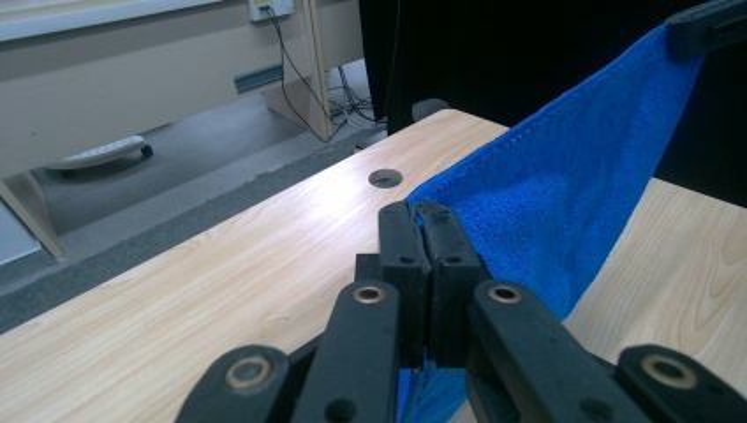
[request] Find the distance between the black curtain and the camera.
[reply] 56.7 inches
